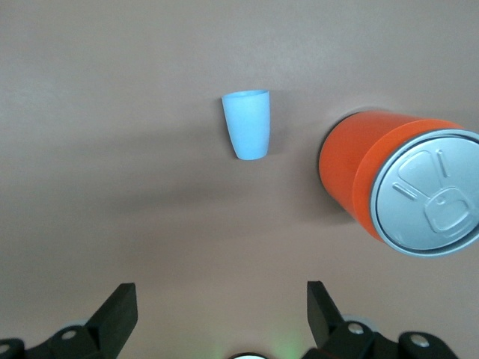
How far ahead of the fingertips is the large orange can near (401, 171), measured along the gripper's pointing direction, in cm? Close to 17.8 cm.
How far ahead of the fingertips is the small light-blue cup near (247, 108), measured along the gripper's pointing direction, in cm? Close to 29.8 cm.
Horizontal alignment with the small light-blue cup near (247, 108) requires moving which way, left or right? From what I can see, right.
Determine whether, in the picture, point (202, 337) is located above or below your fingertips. In the picture, point (202, 337) is below the fingertips.
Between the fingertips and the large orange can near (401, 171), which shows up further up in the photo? In the photo, the large orange can near (401, 171) appears further up.
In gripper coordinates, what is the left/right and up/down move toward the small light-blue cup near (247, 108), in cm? Go 2.3 cm to the right and 13.8 cm up.
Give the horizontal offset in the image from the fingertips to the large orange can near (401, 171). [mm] It's 200 mm to the right.
